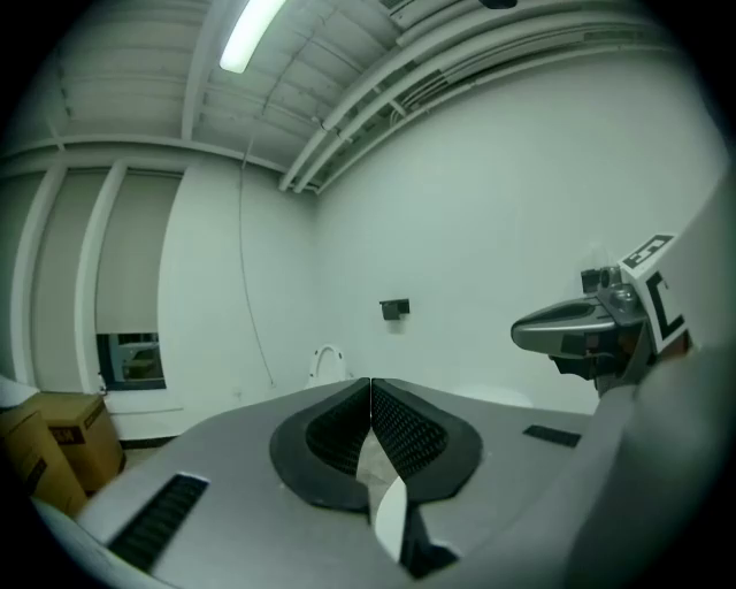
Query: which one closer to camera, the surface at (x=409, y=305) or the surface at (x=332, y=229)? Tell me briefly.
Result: The surface at (x=409, y=305), I think.
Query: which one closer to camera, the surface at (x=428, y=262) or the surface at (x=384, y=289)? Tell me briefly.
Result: The surface at (x=428, y=262), I think.
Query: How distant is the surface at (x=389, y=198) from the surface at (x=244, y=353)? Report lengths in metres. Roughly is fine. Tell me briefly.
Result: Close to 1.9 m.
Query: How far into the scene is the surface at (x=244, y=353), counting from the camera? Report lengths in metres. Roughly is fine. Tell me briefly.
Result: About 1.3 m from the camera.
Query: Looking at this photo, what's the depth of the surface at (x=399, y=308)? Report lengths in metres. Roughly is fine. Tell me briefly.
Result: Around 1.2 m.
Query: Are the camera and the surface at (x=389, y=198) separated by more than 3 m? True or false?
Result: false
